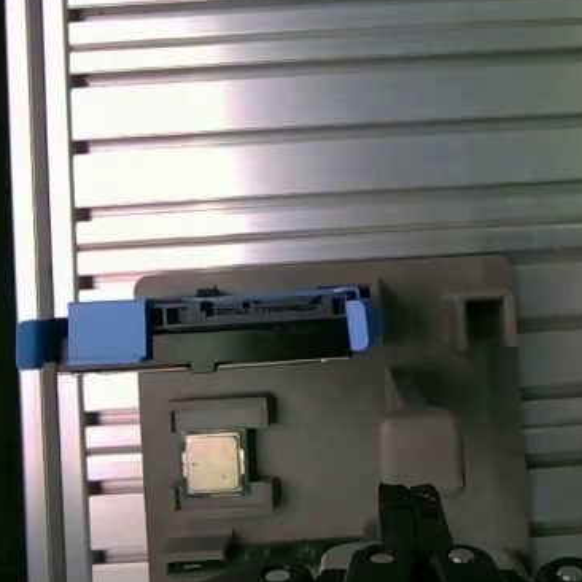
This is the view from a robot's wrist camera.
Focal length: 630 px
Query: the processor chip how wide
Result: About 33 millimetres, judging by the image.
